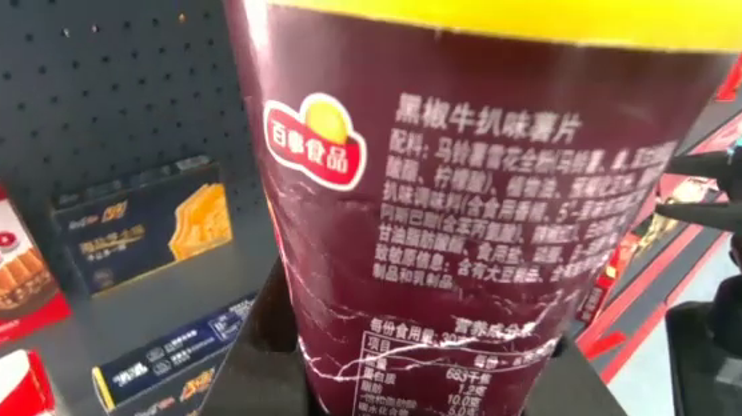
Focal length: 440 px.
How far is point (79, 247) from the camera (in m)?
0.41
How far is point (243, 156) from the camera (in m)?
0.53
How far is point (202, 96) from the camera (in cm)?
45.9
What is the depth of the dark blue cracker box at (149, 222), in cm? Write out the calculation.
Physical size: about 16.3 cm
Endpoints: (66, 247), (224, 201)
Size in pixels = sqrt((224 - 66)^2 + (247 - 201)^2) = 165 px
Depth = focal length * physical size / size in pixels = 440 * 16.3 / 165 = 43.5 cm
